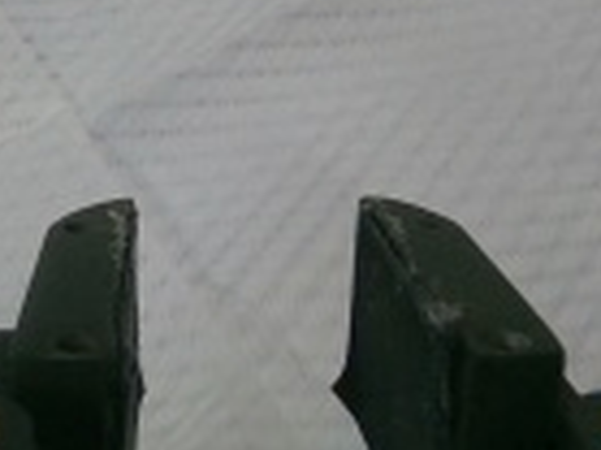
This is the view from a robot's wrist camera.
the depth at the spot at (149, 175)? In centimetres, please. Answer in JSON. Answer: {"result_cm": 19.1}
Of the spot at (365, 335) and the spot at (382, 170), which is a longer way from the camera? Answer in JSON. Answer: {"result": "spot at (382, 170)"}
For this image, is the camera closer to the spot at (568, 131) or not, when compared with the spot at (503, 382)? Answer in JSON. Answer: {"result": false}
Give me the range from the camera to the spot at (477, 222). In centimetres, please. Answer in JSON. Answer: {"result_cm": 17.7}
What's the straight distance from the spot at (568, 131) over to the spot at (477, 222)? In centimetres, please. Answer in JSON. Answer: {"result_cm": 2.6}
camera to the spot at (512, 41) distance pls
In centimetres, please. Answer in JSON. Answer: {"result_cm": 19.6}
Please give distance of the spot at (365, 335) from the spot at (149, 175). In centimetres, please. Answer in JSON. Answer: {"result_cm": 10.1}
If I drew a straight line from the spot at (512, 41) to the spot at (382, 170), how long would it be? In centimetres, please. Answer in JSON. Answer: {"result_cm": 3.9}
